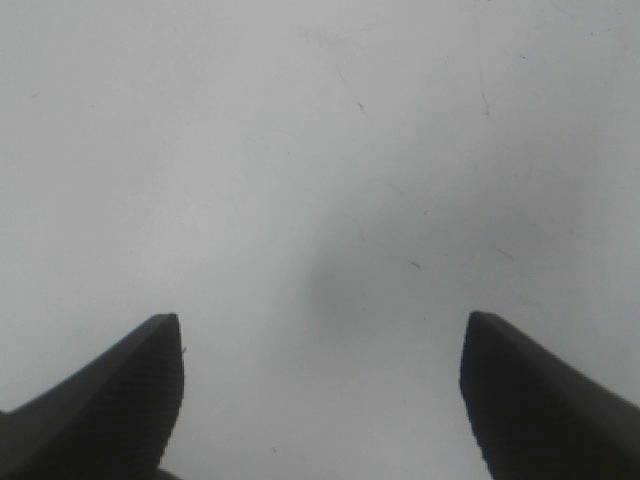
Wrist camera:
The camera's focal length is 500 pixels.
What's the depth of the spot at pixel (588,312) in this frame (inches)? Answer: 9.1 inches
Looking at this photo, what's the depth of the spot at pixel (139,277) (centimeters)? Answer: 23.1 centimeters
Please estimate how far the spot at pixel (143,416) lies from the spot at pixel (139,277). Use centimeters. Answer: 14.3 centimeters
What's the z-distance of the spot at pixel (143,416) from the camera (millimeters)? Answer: 97 millimeters
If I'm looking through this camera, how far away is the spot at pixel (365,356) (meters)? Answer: 0.230 meters
